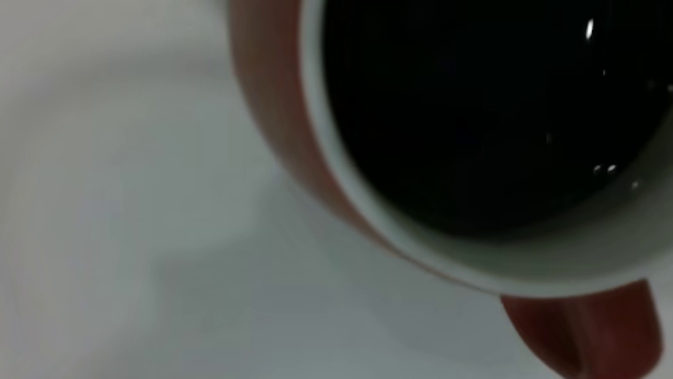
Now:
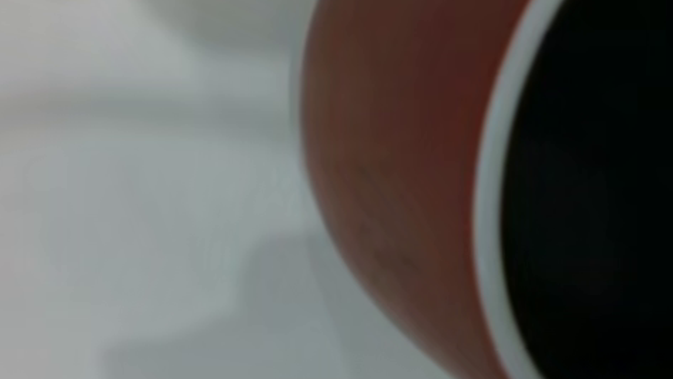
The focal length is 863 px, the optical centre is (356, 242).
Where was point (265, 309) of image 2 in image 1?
[159, 8]
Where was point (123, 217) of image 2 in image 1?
out of view
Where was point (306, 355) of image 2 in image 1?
[208, 48]
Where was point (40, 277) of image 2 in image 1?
out of view
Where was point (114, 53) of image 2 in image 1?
out of view
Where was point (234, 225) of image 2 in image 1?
out of view
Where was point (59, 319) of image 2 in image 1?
out of view
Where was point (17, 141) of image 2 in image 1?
out of view
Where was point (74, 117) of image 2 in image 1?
out of view
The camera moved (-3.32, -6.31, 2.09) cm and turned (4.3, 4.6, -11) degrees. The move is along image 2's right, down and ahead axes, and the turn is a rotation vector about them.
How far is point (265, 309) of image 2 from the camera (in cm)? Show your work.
In image 1: (159, 8)
Lens distortion: small
With the camera's turn undone = (159, 8) rotated by (-4.3, -4.6, 11) degrees = (132, 32)
Parallax in y = 32 - 309 = -277 px
Pixels from centre = 32 - 242 = -210 px
Depth = (focal length · move down - pixels from centre · move ahead) / parallax = (863 · (-6.31) - (-210) · 2.09) / (-277) = (-5445.53 - (-438.9)) / (-277) = -5006.63 / (-277) = 18.1 cm
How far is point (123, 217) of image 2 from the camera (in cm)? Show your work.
In image 1: out of view, so can't triangulate
Depth by eye ≈ 17.1 cm
